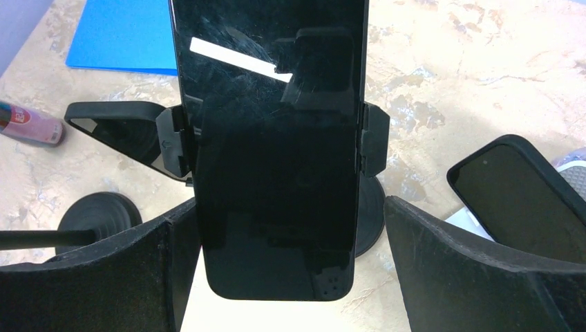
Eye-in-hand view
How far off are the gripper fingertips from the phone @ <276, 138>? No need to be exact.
4cm from the fingertips.
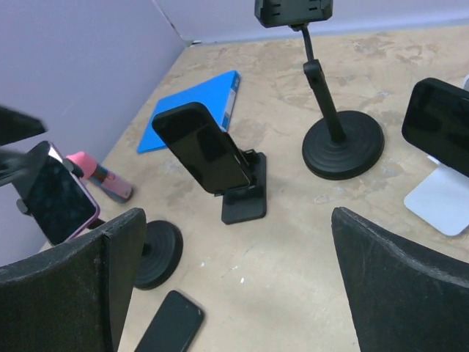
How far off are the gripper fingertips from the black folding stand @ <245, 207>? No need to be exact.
32cm from the fingertips.
